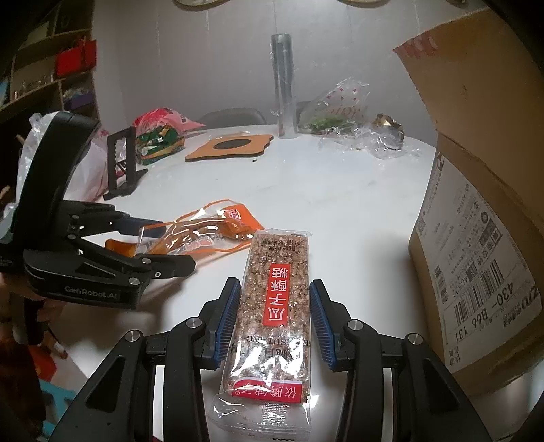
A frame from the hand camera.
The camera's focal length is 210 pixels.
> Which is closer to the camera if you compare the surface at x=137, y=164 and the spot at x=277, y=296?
In the depth comparison of the surface at x=137, y=164 and the spot at x=277, y=296, the closer one is the spot at x=277, y=296.
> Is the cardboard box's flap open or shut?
Open
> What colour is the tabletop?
The tabletop is white.
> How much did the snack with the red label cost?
I can't tell its price from the photo.
